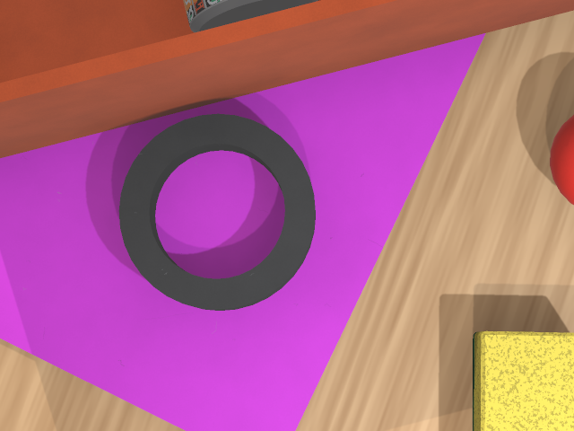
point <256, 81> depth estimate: 67.1 cm
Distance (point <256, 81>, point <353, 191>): 8.5 cm
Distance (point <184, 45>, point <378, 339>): 21.1 cm
